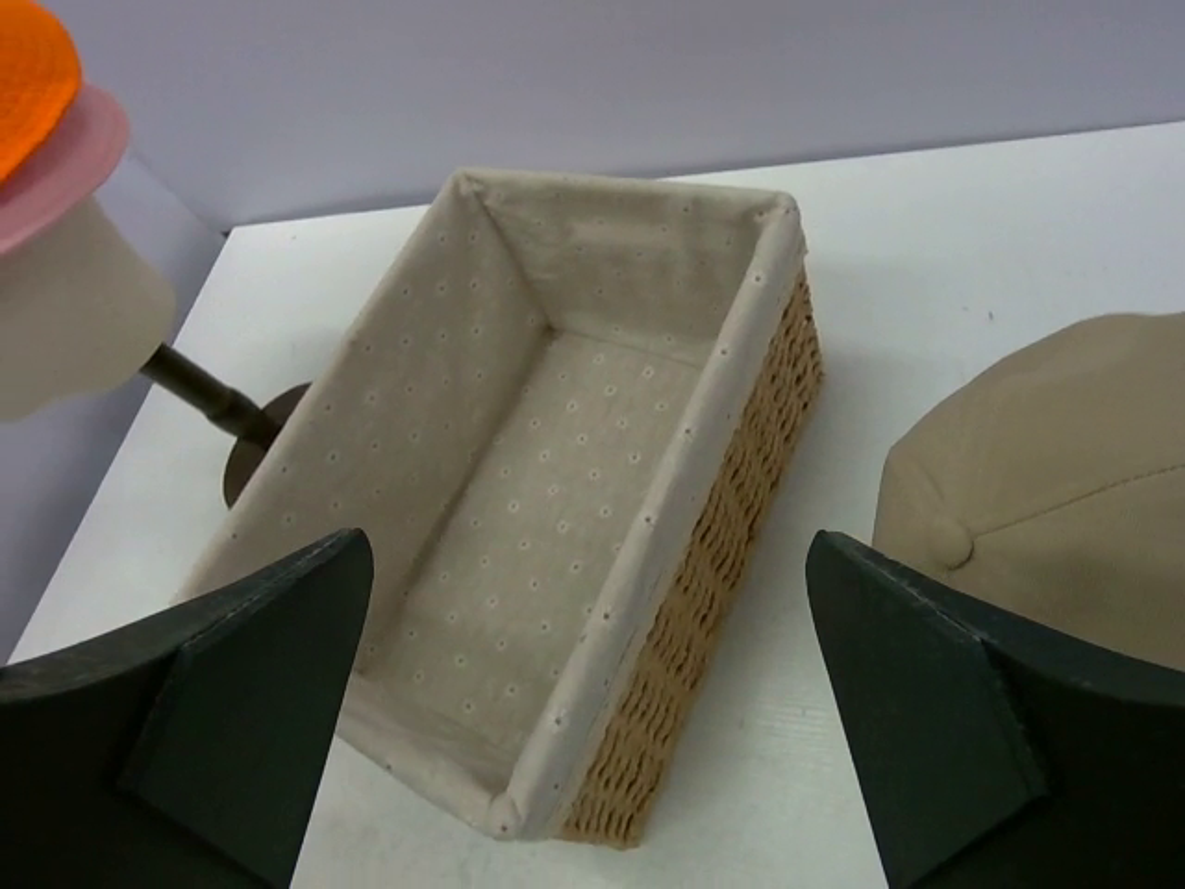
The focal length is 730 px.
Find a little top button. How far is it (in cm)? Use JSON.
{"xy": [952, 547], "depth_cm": 24.0}
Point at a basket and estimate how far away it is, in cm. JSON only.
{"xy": [552, 417], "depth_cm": 59.9}
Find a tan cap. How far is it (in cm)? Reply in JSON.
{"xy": [1034, 491], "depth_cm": 22.4}
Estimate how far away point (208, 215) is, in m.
0.905
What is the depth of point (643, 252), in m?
0.493
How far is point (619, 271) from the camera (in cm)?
52.3
